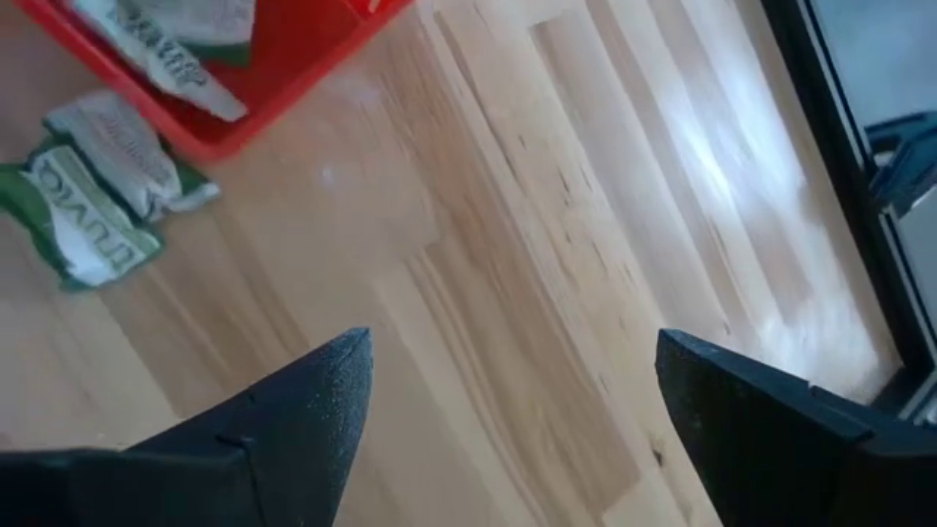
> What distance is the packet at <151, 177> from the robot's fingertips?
15.4 centimetres
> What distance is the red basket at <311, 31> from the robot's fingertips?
17.1 centimetres
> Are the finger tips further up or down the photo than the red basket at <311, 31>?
down
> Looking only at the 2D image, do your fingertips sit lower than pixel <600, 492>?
no
